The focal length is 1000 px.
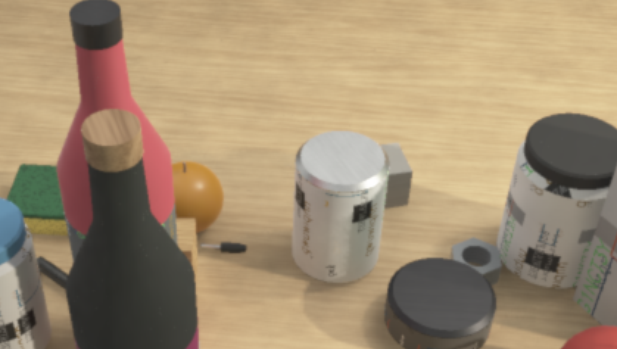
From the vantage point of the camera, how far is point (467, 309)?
774mm

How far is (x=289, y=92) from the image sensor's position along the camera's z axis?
40.90 inches

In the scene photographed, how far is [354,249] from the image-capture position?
2.653 feet

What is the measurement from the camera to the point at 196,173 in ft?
2.78

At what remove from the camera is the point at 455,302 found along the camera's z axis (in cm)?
77.9

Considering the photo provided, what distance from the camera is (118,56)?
0.60 m

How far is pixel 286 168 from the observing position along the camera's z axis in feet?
3.11

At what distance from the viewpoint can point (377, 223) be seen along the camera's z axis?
0.81 metres

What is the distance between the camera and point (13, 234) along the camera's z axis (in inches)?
27.09
